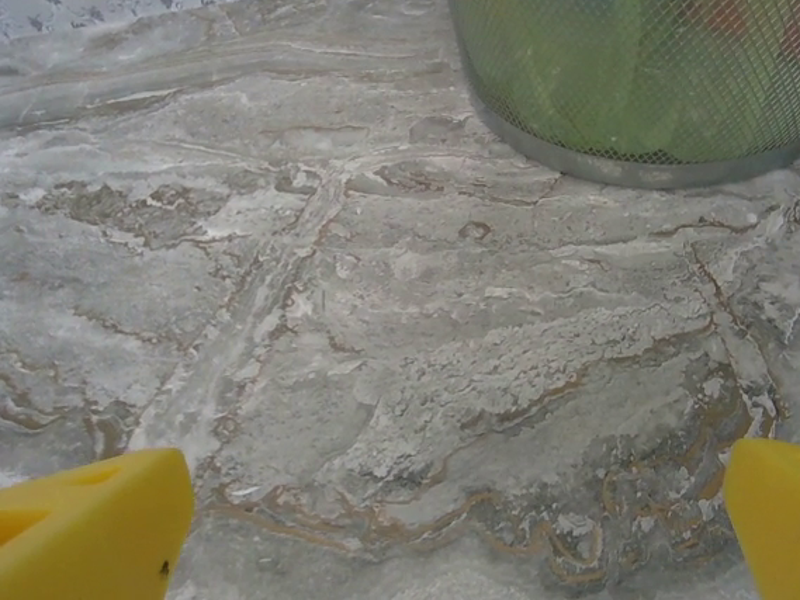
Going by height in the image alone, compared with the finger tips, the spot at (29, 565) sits lower.
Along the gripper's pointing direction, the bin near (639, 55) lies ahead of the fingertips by 15 centimetres.
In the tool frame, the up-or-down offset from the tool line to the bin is 6 centimetres up.
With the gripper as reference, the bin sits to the right.
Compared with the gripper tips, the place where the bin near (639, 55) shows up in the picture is higher.
